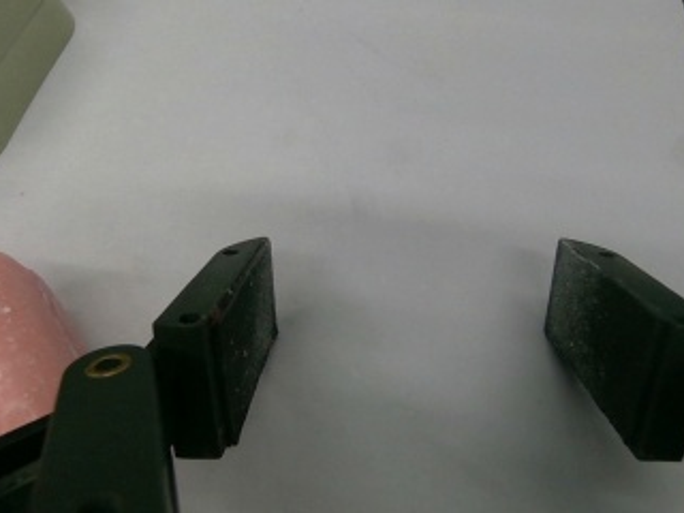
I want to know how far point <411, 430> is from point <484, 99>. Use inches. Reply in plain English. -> The vector from point <411, 430> to point <484, 99> has a length of 3.9 inches.
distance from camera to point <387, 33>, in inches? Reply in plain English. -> Looking through the camera, point <387, 33> is about 6.1 inches away.
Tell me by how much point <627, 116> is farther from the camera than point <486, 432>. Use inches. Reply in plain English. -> The range offset of point <627, 116> beyond point <486, 432> is 1.5 inches.
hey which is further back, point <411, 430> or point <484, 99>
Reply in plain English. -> Of point <411, 430> and point <484, 99>, the more distant from the viewpoint is point <484, 99>.
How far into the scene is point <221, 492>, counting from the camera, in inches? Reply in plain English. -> Judging by eye, point <221, 492> is 3.7 inches from the camera.
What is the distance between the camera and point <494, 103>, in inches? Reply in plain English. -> The z-distance from the camera to point <494, 103> is 5.4 inches.
